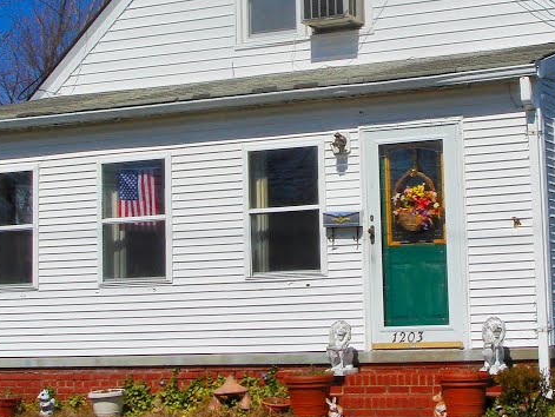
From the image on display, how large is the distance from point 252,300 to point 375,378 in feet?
5.81

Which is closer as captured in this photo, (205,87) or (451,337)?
(451,337)

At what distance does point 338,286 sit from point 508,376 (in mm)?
2272

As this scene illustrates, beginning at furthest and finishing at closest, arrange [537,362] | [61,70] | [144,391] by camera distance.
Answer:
[61,70], [144,391], [537,362]

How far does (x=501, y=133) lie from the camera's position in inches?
457

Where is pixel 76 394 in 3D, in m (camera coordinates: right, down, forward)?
(-2.23, 2.07, 13.69)

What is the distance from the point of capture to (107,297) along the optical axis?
13710 mm

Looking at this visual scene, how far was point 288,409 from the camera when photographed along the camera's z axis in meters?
12.1

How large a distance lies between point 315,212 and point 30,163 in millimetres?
3704

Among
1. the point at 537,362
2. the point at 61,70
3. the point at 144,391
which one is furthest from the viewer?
the point at 61,70

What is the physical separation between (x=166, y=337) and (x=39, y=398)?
5.24ft

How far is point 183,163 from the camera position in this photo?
13.4m

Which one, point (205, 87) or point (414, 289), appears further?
point (205, 87)

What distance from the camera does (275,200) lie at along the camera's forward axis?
13021 mm

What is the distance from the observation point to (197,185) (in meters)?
13.3

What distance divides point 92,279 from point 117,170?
50.3 inches

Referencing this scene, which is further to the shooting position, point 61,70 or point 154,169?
point 61,70

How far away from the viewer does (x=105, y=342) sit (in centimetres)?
1365

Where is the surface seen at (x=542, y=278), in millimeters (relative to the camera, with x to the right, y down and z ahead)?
(2553, 681, 11322)

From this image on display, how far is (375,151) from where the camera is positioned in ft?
40.2

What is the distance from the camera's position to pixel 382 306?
12.1 metres

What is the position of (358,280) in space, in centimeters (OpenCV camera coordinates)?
(84, 75, 1231)

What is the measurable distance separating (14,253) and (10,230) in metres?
0.31
